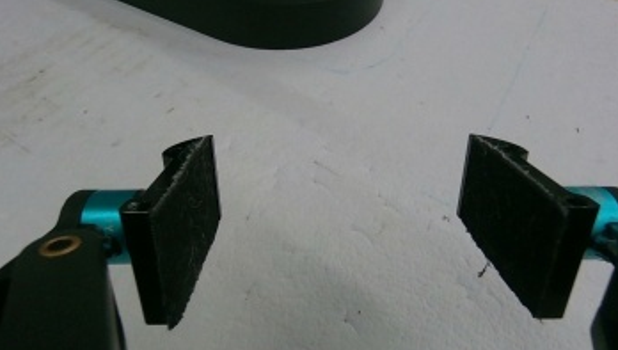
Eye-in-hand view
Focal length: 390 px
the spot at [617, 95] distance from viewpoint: 8.7 in
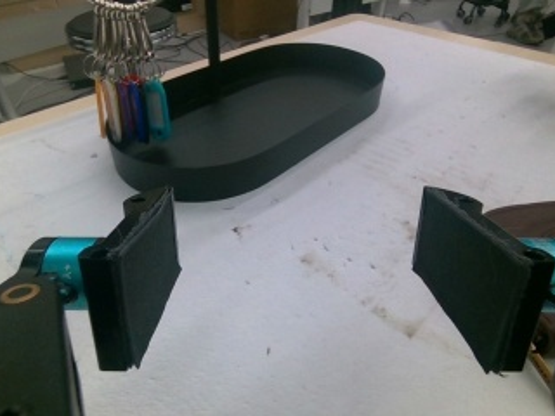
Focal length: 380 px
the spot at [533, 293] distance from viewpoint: 2.8 in
